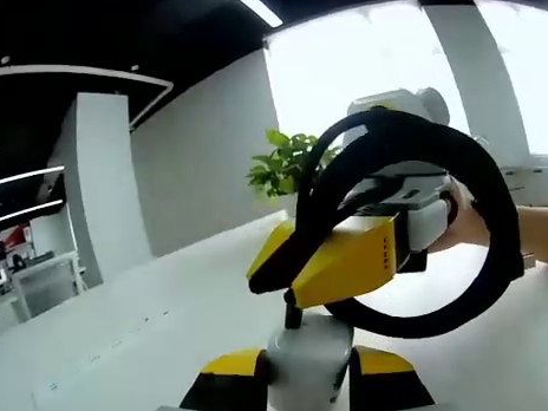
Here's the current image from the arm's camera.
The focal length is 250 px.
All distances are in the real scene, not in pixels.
Estimate the distance that separates the point at [118, 211] and the point at [327, 276].
Answer: 2.77 meters
How far from the point at [242, 72] is the point at [194, 150]?
Answer: 1.08 meters
What distance is the point at [242, 72] from the camera at?
Answer: 2.48 meters
